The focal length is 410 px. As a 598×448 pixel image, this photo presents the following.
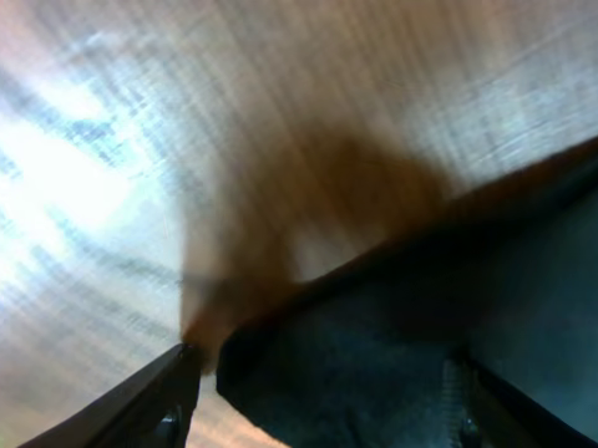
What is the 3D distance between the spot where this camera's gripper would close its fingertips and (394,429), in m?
0.024

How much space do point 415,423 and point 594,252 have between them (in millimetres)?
56

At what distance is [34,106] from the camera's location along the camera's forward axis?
72mm

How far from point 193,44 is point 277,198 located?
3.0cm

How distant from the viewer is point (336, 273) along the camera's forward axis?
0.084 metres

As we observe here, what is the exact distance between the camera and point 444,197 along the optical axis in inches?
2.95

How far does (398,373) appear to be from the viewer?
0.089m

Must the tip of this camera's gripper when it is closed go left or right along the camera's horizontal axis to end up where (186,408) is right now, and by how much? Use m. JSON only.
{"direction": "left", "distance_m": 0.030}

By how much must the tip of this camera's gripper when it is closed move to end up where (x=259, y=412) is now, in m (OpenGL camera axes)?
(-0.014, -0.011, -0.001)

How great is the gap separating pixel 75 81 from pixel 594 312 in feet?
0.355

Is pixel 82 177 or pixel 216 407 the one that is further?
pixel 216 407

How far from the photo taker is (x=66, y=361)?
0.331 ft

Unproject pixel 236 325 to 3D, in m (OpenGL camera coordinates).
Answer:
(-0.014, -0.023, -0.092)

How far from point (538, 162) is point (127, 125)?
74 mm

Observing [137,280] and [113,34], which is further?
[137,280]

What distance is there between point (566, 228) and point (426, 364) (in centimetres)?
4.0

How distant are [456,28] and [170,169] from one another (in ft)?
0.179

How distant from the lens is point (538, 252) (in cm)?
7.5

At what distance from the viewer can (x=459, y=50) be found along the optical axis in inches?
2.50

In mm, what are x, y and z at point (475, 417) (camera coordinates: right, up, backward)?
(35, -38, -77)

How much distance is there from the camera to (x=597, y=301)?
78mm

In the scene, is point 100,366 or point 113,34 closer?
point 113,34

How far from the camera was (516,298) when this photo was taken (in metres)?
0.079

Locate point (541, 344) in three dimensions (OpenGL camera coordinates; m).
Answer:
(0.052, -0.026, -0.084)
